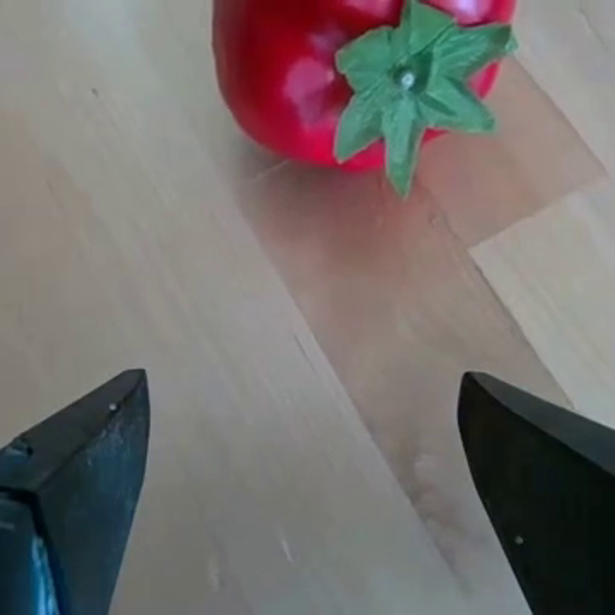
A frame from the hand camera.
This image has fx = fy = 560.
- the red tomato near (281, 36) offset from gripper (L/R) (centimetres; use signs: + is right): -0.6
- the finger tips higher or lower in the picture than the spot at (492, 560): higher
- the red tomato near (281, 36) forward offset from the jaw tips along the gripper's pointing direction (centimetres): 3.8
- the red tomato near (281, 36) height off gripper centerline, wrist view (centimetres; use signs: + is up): +6.8
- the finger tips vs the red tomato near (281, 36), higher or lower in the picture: lower
